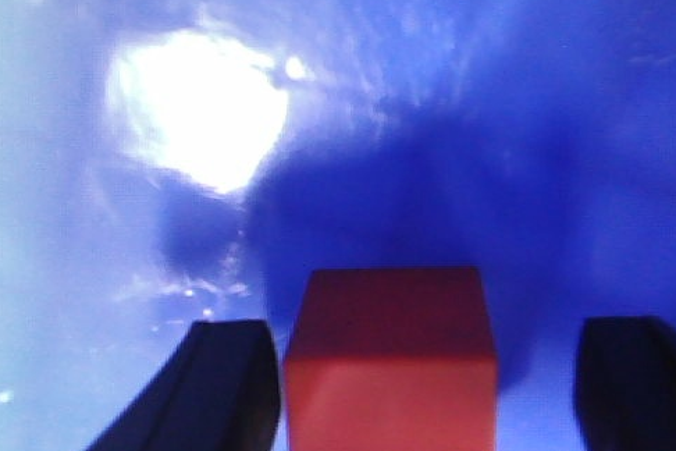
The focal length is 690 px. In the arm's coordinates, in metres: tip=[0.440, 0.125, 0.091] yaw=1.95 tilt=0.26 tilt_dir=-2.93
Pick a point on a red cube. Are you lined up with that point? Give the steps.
Red cube: pixel (391, 415)
Spot straight below the gripper: (413, 354)
Offset right in the image ≈ -0.004 m
Offset up in the image ≈ -0.009 m
Image right, in the arm's axes = (cos(yaw), sin(yaw)) = (cos(1.95), sin(1.95)) = (-0.370, 0.929)
Image up, in the arm's axes = (-sin(yaw), cos(yaw)) = (-0.929, -0.370)
Move = offset right × image right + offset up × image up = -0.004 × (-0.370, 0.929) + (-0.009) × (-0.929, -0.370) = (0.010, 0.000) m
Target = tip + move = (0.440, 0.125) + (0.010, 0.000) = (0.450, 0.125) m
Distance to move = √(0.010² + 0.000²) = 0.010 m
Lined up (within 0.02 m)? 0.010 < 0.02, so yes
